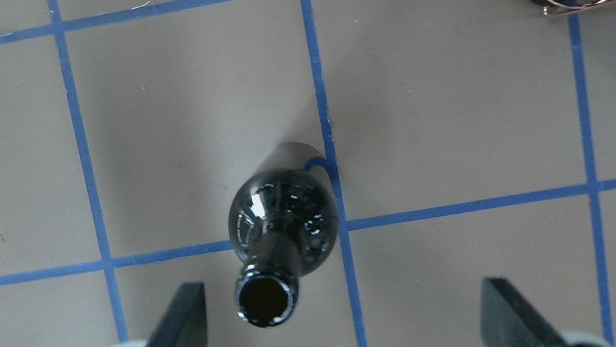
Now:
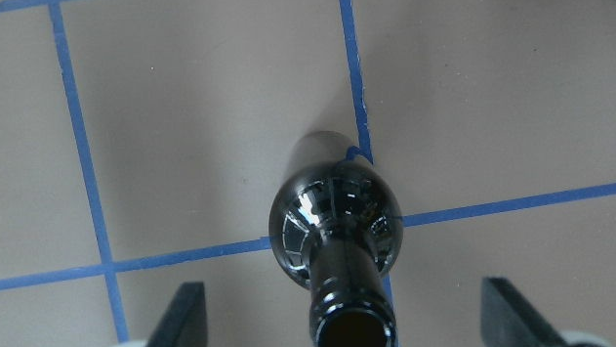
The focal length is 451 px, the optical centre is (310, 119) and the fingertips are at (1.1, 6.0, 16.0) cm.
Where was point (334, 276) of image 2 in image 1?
[258, 254]
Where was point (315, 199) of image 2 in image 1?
[264, 199]
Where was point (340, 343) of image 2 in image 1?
[255, 301]
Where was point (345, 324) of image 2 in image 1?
[259, 287]
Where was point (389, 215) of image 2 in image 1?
[325, 214]
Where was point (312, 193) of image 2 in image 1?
[263, 194]
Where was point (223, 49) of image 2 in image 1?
[205, 71]
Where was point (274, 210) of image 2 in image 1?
[232, 208]
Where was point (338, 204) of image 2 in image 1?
[282, 204]
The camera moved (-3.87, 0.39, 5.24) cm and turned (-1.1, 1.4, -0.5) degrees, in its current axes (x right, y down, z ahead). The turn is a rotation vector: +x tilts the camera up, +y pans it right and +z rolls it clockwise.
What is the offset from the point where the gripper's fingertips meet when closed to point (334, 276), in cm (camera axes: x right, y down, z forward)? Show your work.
Match in image 1: (258, 254)
Lens distortion: small
Corrected for the turn = (258, 254) rotated by (1.1, -1.4, 0.5) degrees = (246, 245)
Disparity in x = 246 - 334 = -88 px
Pixels from centre = 246 - 310 = -64 px
Depth = (focal length · move right - pixels from centre · move ahead) / disparity = (451 · (-3.87) - (-64) · 5.24) / (-88) = (-1745.37 - (-335.36)) / (-88) = -1410.01 / (-88) = 16.0 cm
Right of the camera = (x - centre x) · depth / focal length = (334 - 310) · 16.0 / 451 = 0.9 cm
Down from the camera = (y - centre y) · depth / focal length = (276 - 119) · 16.0 / 451 = 5.6 cm
Offset = (right, down, depth) - fingertips = (0.9, 5.6, 16.0) - (1.1, 6.0, 16.0) = (-0.2, -0.4, 0.0) cm
If I closed now, would that point be between the fingertips? yes
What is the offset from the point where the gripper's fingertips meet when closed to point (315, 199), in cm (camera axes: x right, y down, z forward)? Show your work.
Match in image 1: (264, 199)
Lens distortion: small
Corrected for the turn = (264, 199) rotated by (1.1, -1.4, 0.5) degrees = (252, 190)
Disparity in x = 252 - 315 = -63 px
Pixels from centre = 252 - 310 = -58 px
Depth = (focal length · move right - pixels from centre · move ahead) / disparity = (451 · (-3.87) - (-58) · 5.24) / (-63) = (-1745.37 - (-303.92)) / (-63) = -1441.45 / (-63) = 22.9 cm
Right of the camera = (x - centre x) · depth / focal length = (315 - 310) · 22.9 / 451 = 0.3 cm
Down from the camera = (y - centre y) · depth / focal length = (199 - 119) · 22.9 / 451 = 4.1 cm
Offset = (right, down, depth) - fingertips = (0.3, 4.1, 22.9) - (1.1, 6.0, 16.0) = (-0.8, -1.9, 6.9) cm
If I closed now, would that point be between the fingertips? no
